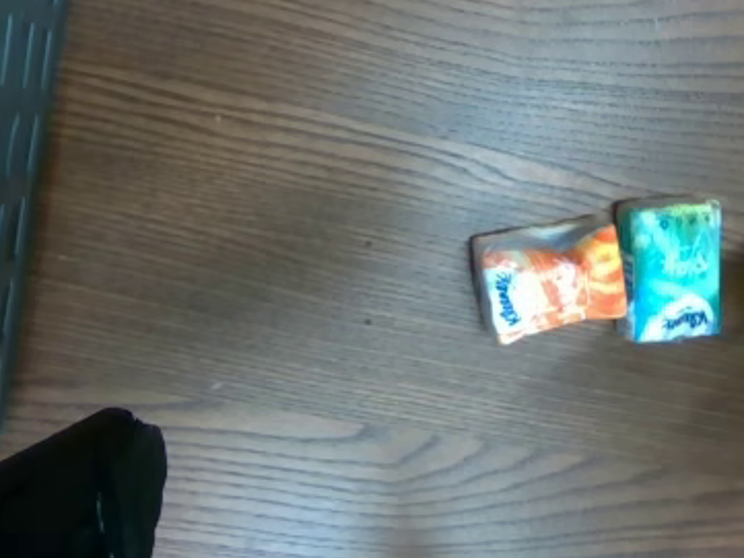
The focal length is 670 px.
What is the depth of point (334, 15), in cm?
34.0
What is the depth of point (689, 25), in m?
0.37
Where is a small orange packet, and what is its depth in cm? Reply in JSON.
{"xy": [549, 266], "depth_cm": 34.1}
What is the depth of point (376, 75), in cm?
34.6
